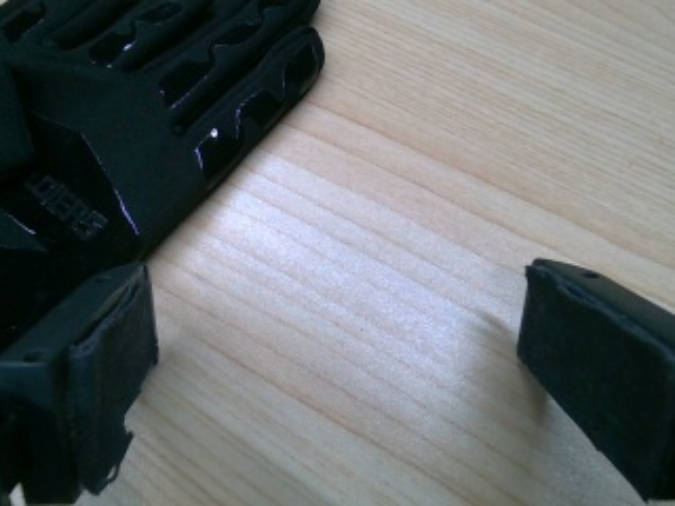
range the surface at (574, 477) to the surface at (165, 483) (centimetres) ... 9
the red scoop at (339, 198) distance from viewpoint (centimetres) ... No red scoop in this image.
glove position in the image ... (60, 148)
